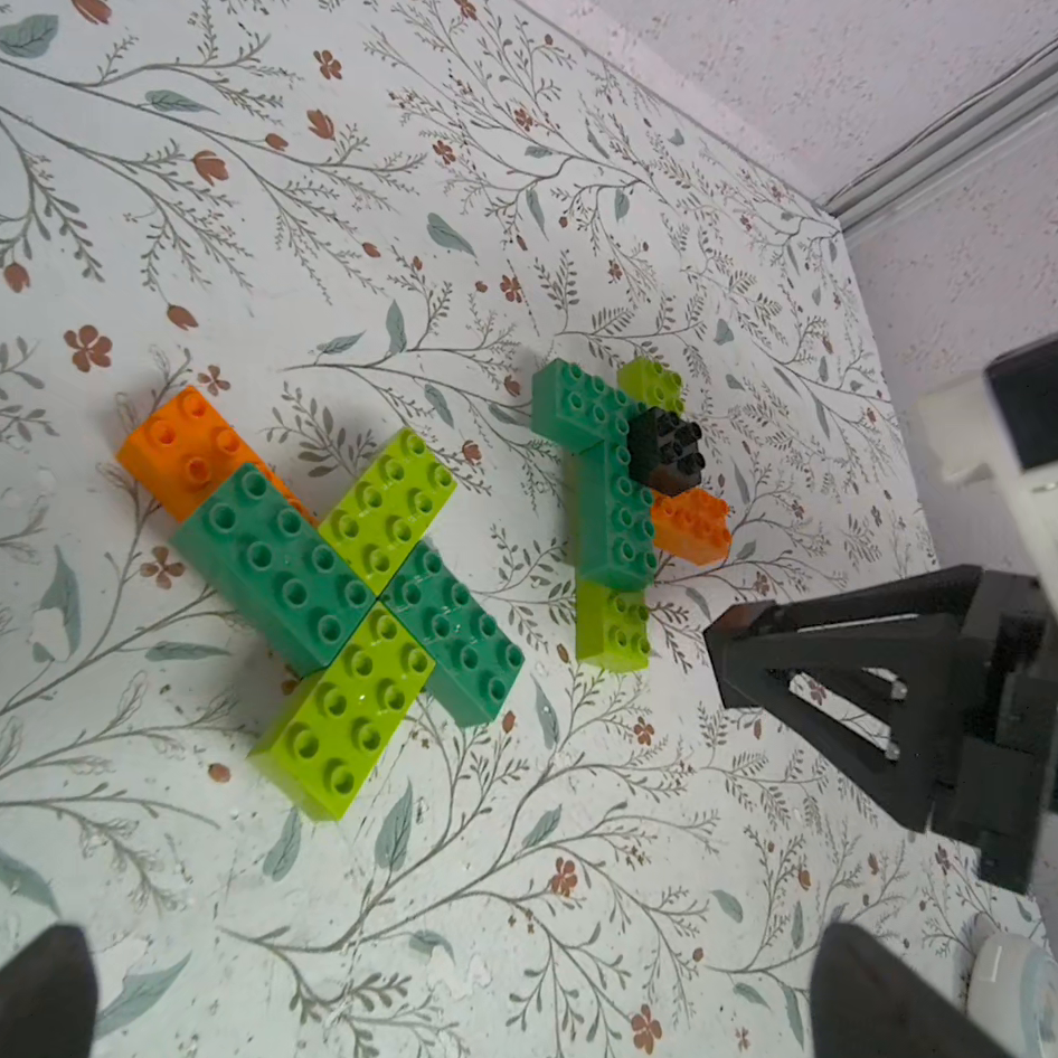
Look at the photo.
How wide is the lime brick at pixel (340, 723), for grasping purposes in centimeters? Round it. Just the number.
3

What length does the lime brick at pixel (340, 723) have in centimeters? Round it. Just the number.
7

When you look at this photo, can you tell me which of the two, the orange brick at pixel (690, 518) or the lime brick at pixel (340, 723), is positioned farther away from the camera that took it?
orange brick

